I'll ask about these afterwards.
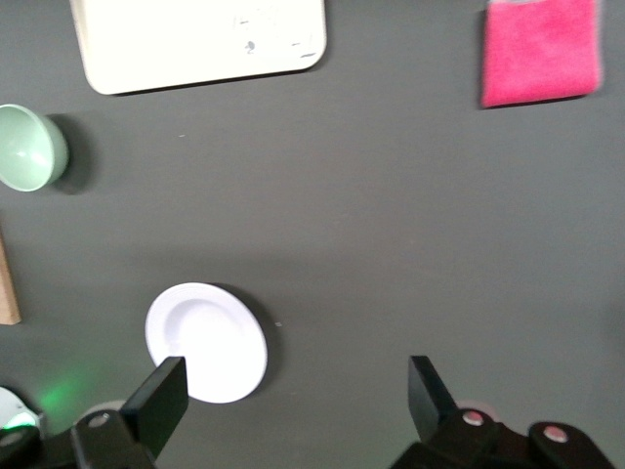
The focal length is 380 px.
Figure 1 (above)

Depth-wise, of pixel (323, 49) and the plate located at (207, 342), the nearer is pixel (323, 49).
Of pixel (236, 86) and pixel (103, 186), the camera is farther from pixel (103, 186).
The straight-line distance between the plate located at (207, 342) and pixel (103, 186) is 323 millimeters.
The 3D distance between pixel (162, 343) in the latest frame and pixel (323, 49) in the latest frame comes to 542 millimeters.
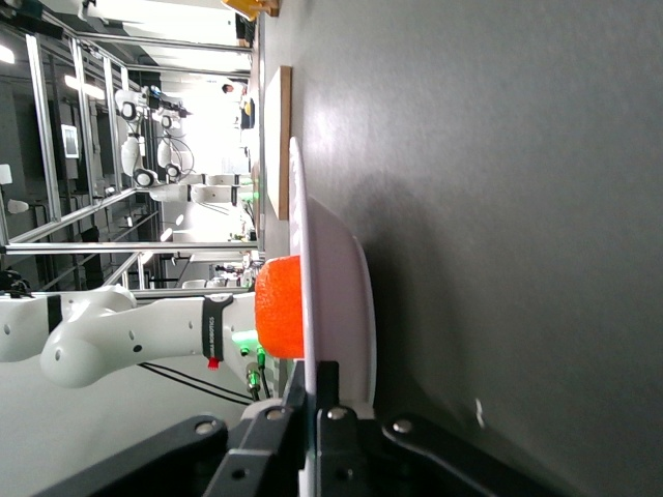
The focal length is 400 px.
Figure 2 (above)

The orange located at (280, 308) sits 226 millimeters from the camera.
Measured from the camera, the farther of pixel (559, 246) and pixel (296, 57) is pixel (296, 57).
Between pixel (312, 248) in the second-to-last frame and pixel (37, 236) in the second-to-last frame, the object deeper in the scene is pixel (37, 236) in the second-to-last frame.
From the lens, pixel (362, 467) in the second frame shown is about 90 millimeters away.
